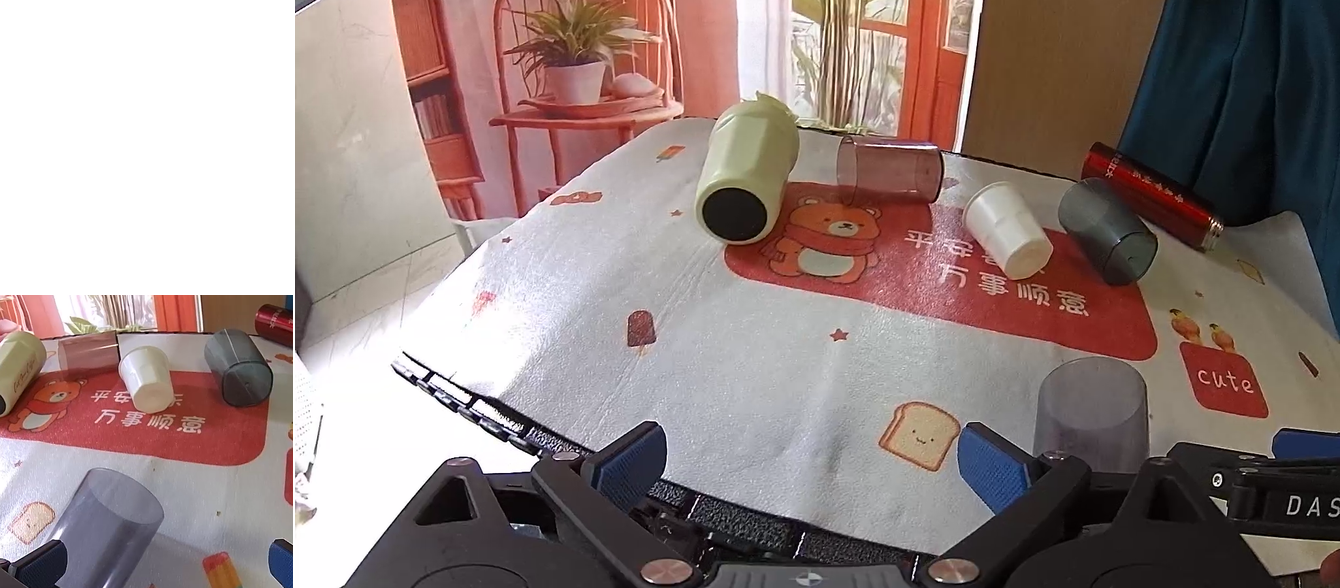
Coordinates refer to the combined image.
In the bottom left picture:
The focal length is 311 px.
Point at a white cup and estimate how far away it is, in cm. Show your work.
Pixel: (147, 378)
Endpoints: (127, 390), (169, 369)
Apparent size = sqrt((169 - 127)**2 + (390 - 369)**2) = 47 px
Actual size ~ 5.6 cm
Distance = focal length * actual size / apparent size = 311 * 5.6 / 47 = 37.1 cm
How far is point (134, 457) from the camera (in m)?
0.318
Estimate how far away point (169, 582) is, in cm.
22.0
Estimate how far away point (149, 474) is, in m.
0.299
